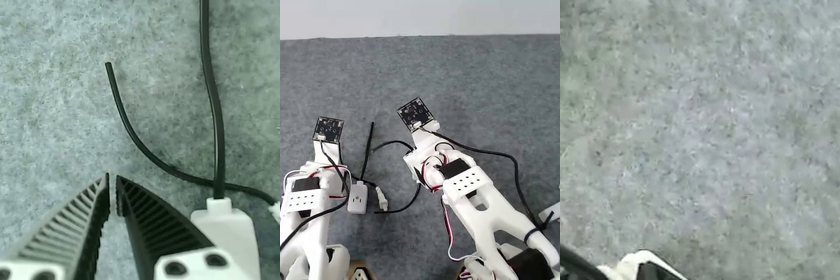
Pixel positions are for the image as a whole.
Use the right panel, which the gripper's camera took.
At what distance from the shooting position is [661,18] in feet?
0.664

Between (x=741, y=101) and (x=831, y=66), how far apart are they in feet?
0.119

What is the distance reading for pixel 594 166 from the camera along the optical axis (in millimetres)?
189

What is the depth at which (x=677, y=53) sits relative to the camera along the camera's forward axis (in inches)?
7.88

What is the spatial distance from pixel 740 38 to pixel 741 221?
0.221ft

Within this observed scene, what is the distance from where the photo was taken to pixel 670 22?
0.202 m

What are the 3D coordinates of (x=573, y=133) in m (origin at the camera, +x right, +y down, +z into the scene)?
(-0.045, -0.002, 0.190)

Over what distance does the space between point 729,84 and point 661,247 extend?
0.063 metres

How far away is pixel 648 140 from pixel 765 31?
59 mm

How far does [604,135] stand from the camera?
191 millimetres

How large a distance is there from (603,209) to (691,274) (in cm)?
3.8

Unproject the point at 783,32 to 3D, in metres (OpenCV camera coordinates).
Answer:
(0.030, -0.039, 0.207)

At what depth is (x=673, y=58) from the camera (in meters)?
0.200

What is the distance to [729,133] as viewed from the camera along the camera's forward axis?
0.637 feet

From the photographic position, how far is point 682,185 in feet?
0.620

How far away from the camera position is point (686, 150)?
0.192 meters

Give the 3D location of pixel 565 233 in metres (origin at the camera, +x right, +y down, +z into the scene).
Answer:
(-0.047, 0.033, 0.183)

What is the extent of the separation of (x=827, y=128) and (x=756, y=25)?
1.79 inches
